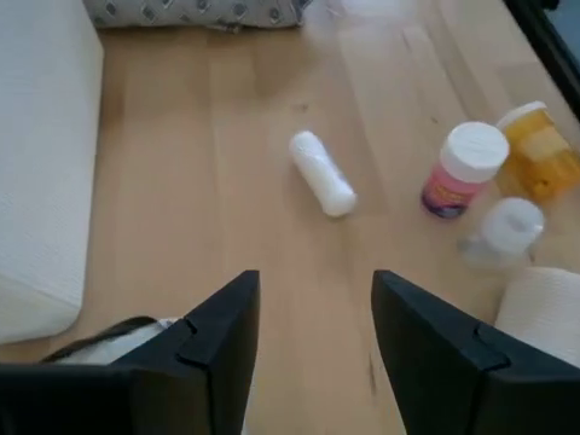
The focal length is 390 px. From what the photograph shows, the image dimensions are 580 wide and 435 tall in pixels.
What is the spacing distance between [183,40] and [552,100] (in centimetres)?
39.4

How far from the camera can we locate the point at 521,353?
0.063 meters

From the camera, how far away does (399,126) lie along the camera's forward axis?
1.248 feet

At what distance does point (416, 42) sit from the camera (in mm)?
434

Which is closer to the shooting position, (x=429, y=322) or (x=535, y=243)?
(x=429, y=322)

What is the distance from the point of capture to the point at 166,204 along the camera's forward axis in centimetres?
34.9

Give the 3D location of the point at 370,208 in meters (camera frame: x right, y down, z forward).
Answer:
(0.068, -0.008, 0.339)

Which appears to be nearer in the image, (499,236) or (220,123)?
(499,236)

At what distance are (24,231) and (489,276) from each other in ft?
1.086

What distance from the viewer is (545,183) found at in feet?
1.014

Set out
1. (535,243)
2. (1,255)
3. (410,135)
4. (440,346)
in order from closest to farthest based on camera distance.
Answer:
(440,346), (1,255), (535,243), (410,135)

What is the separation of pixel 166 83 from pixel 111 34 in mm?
119

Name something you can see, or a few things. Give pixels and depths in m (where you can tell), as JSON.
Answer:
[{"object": "clear bottle", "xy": [506, 230]}, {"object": "white-capped pink bottle", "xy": [462, 169], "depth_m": 0.267}]

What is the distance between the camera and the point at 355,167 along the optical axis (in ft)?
1.180

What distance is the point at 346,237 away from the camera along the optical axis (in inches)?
12.90

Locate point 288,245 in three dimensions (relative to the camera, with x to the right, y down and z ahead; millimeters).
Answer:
(-2, 24, 326)

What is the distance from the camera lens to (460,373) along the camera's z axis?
6.3 centimetres

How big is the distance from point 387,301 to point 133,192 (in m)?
0.315
